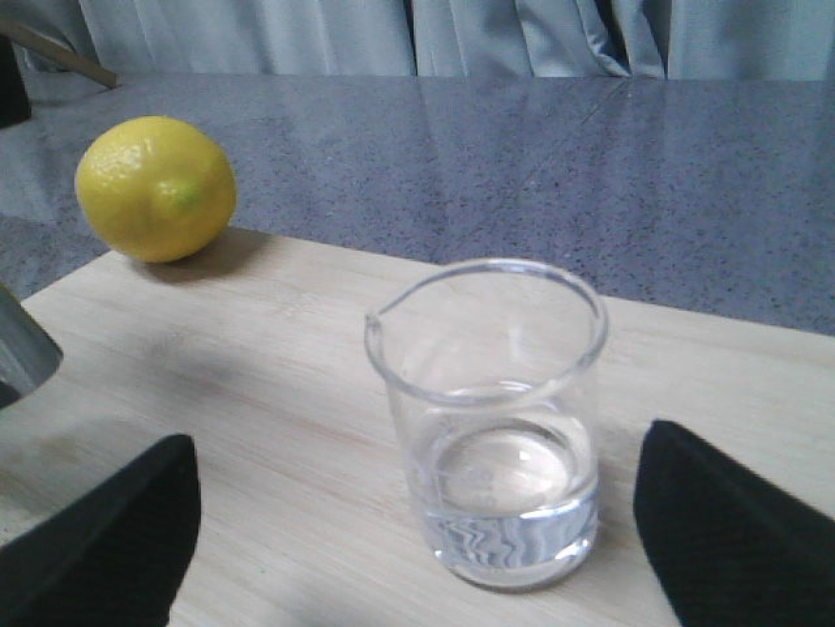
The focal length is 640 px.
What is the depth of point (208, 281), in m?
0.28
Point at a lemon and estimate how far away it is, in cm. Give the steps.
Position in the image: (154, 182)
Edges: (89, 221), (223, 154)
Size in the image = √((223 − 89)² + (221 − 154)²) = 150 px
Actual size ≈ 6.3 cm
Distance = focal length × actual size / size in the image = 640 × 6.3 / 150 = 26.9 cm
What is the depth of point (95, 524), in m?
0.08
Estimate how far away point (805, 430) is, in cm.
16.6
